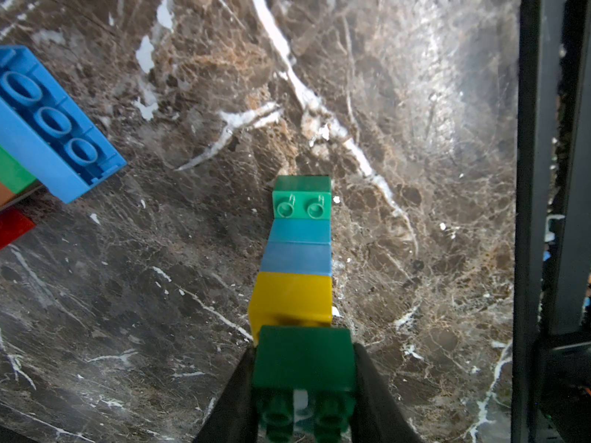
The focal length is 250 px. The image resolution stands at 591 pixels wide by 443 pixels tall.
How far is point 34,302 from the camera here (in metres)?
0.229

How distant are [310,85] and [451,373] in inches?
11.26

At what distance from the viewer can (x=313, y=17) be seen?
10.7 centimetres

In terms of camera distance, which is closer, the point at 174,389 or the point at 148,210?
the point at 148,210

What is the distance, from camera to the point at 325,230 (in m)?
0.126

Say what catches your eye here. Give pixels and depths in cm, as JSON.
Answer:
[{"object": "brick stick", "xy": [294, 269], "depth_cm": 10.8}]

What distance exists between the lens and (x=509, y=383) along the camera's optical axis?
25.6cm

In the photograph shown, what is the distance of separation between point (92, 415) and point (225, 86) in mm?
471

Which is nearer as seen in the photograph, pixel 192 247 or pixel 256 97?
pixel 256 97

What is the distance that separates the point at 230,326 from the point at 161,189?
0.439ft

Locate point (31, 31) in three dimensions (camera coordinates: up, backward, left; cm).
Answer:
(8.4, -11.5, 12.4)

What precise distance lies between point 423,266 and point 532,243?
0.069 m

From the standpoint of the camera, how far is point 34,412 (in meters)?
0.364

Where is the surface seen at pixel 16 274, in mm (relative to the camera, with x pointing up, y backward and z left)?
(-41, -209, 231)

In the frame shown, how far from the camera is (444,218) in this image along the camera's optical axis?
15.7 cm

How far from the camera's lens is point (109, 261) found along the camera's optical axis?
0.195 metres

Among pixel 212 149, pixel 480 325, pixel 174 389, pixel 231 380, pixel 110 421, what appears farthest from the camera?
pixel 110 421

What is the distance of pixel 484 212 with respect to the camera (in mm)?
153
